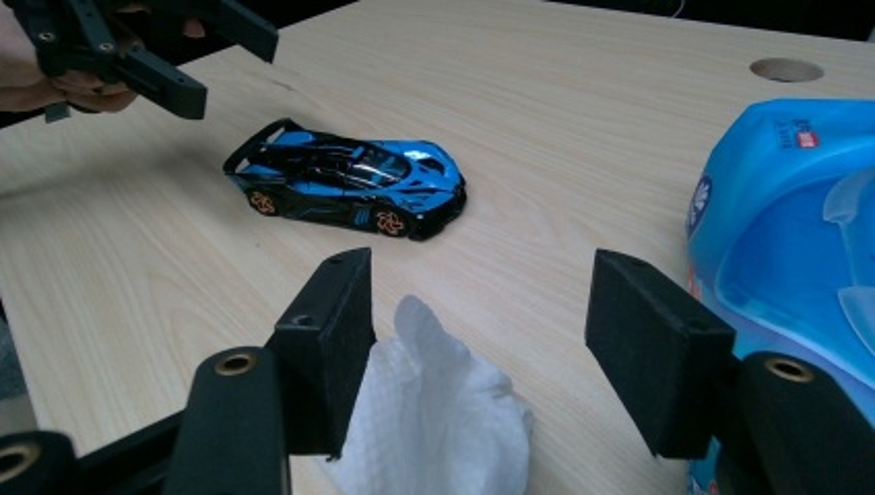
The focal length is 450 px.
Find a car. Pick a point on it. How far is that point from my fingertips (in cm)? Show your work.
Where the fingertips would meet: at (472, 273), depth ~ 11.2 cm
Car: at (374, 186), depth ~ 26.1 cm
Ahead = object depth - fingertip depth = 26.1 - 11.2 = 14.9 cm
Right of the fingertips ~ -4.5 cm
Down from the fingertips ~ -4.2 cm
Total distance = sqrt(ahead**2 + right**2 + down**2) = sqrt(14.9**2 + (-4.5)**2 + (-4.2)**2) = 16.1 cm
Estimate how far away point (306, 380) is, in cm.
6.8
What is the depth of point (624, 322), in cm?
8.6
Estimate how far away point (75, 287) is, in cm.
26.1
